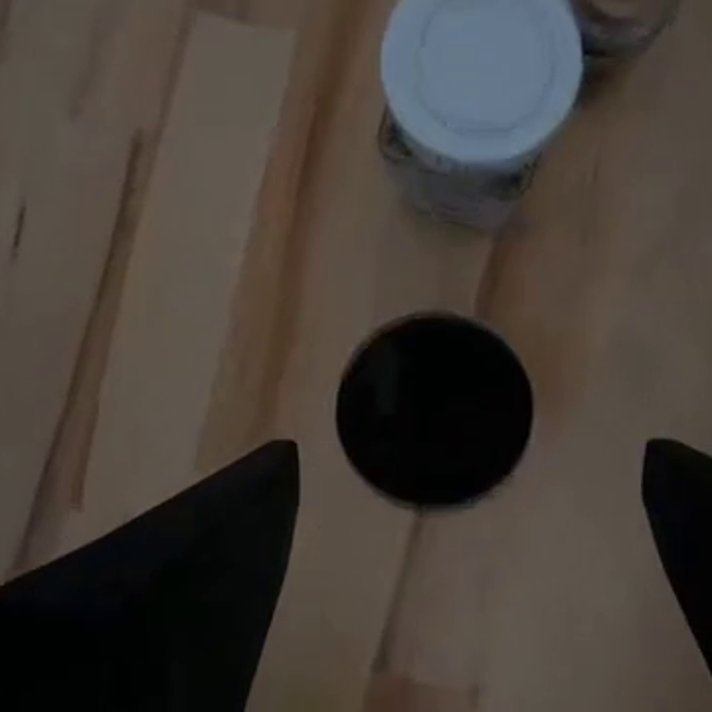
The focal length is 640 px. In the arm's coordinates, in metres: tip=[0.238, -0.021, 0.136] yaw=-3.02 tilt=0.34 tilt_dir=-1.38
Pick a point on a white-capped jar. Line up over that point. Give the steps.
White-capped jar: at (479, 89)
Spot straight below the gripper: (470, 449)
Error right in the image ≈ 0.003 m
Error up in the image ≈ 0.080 m
Image right, in the arm's axes = (cos(yaw), sin(yaw)) = (cos(-3.02), sin(-3.02)) = (-0.993, -0.121)
Image up, in the arm's axes = (-sin(yaw), cos(yaw)) = (0.121, -0.993)
Move = error right × image right + error up × image up = 0.003 × (-0.993, -0.121) + 0.080 × (0.121, -0.993) = (0.007, -0.080) m
Target = tip + move = (0.238, -0.021) + (0.007, -0.080) = (0.245, -0.101) m
Length of the move = √(0.007² + (-0.080)²) = 0.080 m
Lined up to begin with (within 0.02 m)? 0.080 ≥ 0.02, so no
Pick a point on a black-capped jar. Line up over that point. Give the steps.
Black-capped jar: at (434, 410)
Spot straight below the gripper: (470, 449)
Error right in the image ≈ -0.007 m
Error up in the image ≈ 0.008 m
Image right, in the arm's axes = (cos(yaw), sin(yaw)) = (cos(-3.02), sin(-3.02)) = (-0.993, -0.121)
Image up, in the arm's axes = (-sin(yaw), cos(yaw)) = (0.121, -0.993)
Move = error right × image right + error up × image up = -0.007 × (-0.993, -0.121) + 0.008 × (0.121, -0.993) = (0.008, -0.007) m
Target = tip + move = (0.238, -0.021) + (0.008, -0.007) = (0.246, -0.028) m
Length of the move = √(0.008² + (-0.007)²) = 0.011 m
Lined up to begin with (within 0.02 m)? 0.011 < 0.02, so yes
